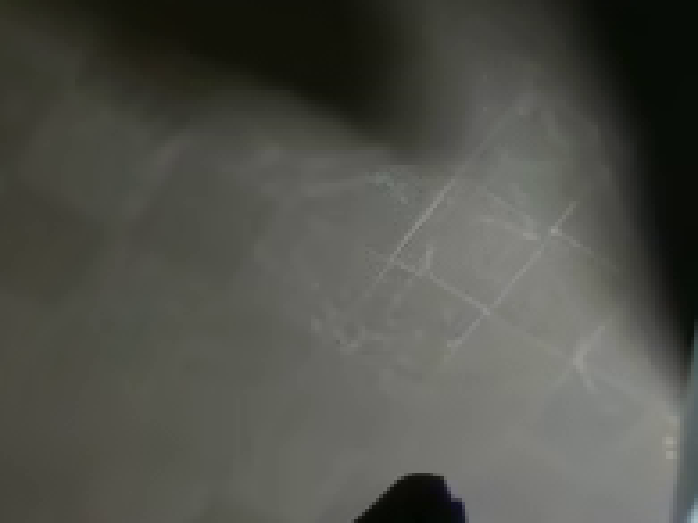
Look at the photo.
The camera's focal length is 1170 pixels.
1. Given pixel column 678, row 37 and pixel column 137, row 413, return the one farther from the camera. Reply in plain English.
In terms of distance to the camera, between pixel column 678, row 37 and pixel column 137, row 413 the larger belongs to pixel column 137, row 413.
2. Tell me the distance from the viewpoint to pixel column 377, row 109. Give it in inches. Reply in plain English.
Seen from the camera, pixel column 377, row 109 lies at a depth of 5 inches.
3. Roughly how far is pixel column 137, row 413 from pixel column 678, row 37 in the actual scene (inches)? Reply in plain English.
The segment joining pixel column 137, row 413 and pixel column 678, row 37 has a length of 3 inches.
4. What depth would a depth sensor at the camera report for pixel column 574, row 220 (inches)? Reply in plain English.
Pixel column 574, row 220 lies at roughly 5 inches from the camera.
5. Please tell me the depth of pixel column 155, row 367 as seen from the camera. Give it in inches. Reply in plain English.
The estimated depth of pixel column 155, row 367 from the camera is 6 inches.
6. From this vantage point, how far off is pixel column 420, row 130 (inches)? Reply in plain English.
The distance from the camera to pixel column 420, row 130 is 5 inches.
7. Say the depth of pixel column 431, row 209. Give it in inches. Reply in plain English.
From the lens, pixel column 431, row 209 is about 5 inches away.
